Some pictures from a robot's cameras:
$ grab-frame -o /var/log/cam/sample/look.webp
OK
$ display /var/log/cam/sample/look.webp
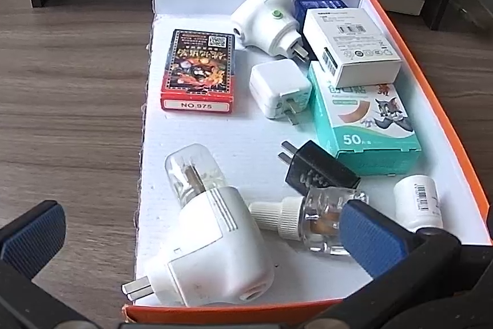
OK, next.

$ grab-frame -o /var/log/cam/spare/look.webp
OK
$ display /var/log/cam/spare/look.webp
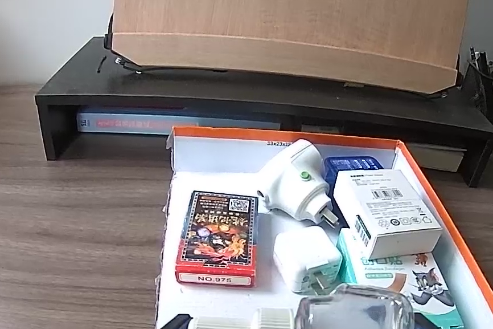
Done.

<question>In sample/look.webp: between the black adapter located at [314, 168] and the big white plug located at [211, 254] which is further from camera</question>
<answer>black adapter</answer>
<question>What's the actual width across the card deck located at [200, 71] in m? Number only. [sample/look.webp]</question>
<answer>0.057</answer>
